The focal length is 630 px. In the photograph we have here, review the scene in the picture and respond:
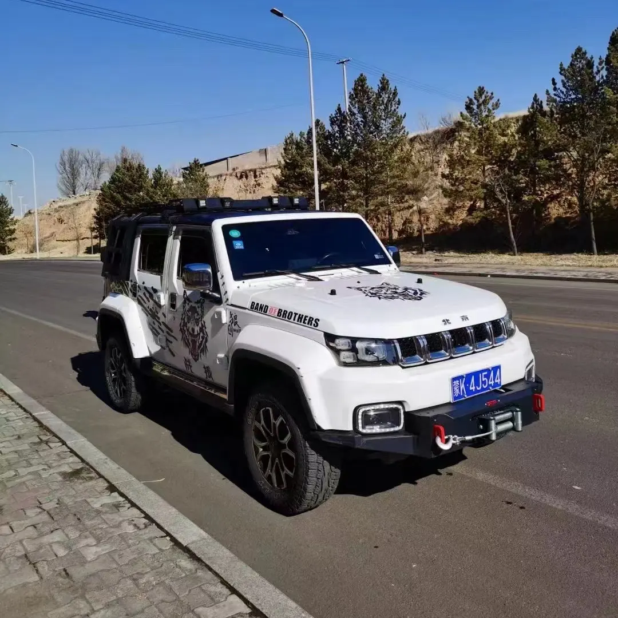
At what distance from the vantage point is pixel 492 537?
11.8 ft

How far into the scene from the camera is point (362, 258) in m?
5.34

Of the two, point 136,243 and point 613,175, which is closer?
point 136,243

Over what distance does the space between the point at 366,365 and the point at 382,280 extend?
4.53 feet

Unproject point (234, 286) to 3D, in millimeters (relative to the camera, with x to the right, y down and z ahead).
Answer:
(-537, -162, 4539)

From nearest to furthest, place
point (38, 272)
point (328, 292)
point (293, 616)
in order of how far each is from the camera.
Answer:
point (293, 616), point (328, 292), point (38, 272)

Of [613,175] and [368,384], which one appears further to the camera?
[613,175]

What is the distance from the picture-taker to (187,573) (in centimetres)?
331

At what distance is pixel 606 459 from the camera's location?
15.1 ft

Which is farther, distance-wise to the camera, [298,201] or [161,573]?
[298,201]

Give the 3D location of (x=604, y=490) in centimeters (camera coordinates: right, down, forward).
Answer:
(193, 118, 412)

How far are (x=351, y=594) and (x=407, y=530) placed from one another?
28.8 inches

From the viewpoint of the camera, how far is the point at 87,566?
3.41 meters

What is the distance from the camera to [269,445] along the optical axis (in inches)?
159

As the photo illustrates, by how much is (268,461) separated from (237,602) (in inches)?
44.4

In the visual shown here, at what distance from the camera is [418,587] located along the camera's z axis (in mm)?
3145

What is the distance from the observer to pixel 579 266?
75.4 feet

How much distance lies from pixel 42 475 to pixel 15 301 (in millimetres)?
15206

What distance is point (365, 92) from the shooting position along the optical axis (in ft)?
111

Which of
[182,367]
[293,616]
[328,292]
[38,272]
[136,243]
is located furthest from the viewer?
[38,272]

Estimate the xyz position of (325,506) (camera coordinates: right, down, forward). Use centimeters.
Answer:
(11, 129, 413)

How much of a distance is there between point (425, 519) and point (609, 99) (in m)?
26.9

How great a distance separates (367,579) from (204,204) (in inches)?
140
